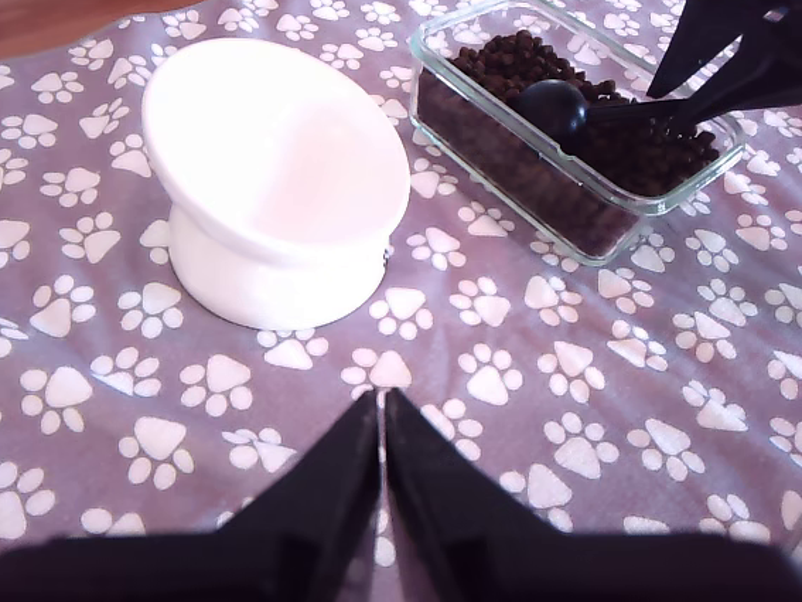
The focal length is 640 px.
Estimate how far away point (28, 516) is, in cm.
25.1
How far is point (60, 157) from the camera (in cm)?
37.4
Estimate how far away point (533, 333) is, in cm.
33.6
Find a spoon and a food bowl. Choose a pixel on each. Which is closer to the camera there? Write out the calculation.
Spoon: pixel (555, 106), depth ≈ 36.7 cm
Food bowl: pixel (282, 166), depth ≈ 33.4 cm
Comparison: 33.4 < 36.7
Closer to the camera: food bowl
